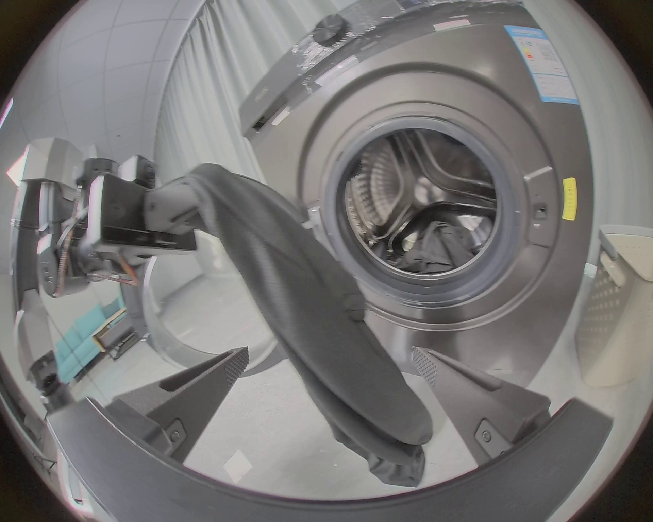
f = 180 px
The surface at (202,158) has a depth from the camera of 138.4 centimeters.
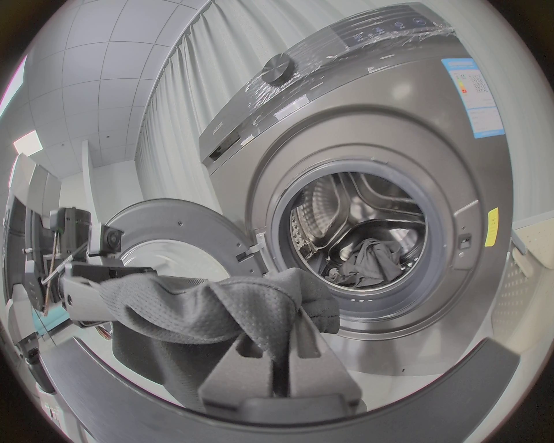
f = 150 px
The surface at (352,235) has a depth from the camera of 51.6 centimeters.
